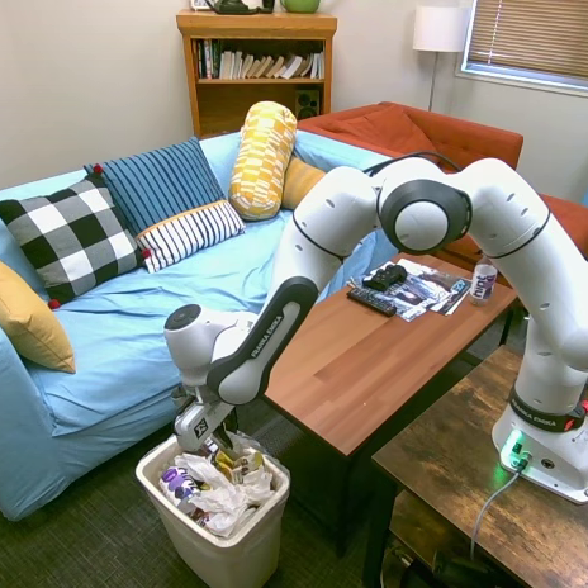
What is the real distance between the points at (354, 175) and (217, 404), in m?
0.516
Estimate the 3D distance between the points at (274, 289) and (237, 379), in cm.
15.6
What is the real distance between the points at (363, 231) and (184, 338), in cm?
34.8
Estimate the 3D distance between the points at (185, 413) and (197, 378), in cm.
7.4
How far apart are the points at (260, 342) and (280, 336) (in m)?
0.033
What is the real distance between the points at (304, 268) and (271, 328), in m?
0.106
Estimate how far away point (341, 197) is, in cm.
72.7
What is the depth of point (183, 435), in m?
0.914
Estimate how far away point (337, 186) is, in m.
0.728
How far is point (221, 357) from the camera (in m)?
0.814
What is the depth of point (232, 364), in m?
0.790
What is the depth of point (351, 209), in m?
0.731
